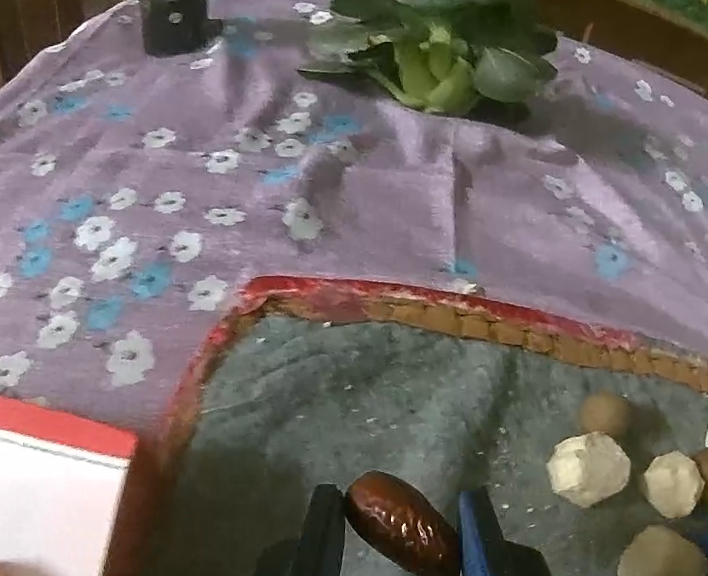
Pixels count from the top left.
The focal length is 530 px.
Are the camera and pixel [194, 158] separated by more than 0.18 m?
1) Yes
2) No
1)
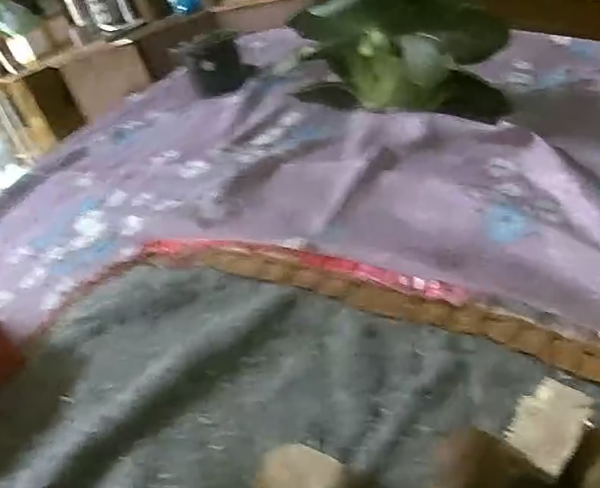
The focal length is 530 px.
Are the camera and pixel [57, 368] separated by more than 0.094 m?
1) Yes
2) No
1)
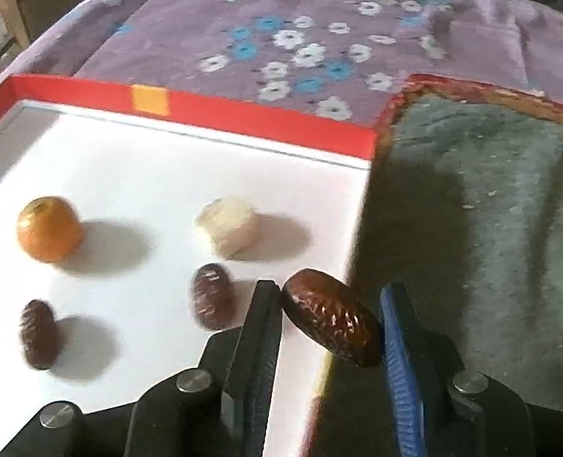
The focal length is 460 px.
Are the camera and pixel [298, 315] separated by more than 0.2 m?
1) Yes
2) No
2)
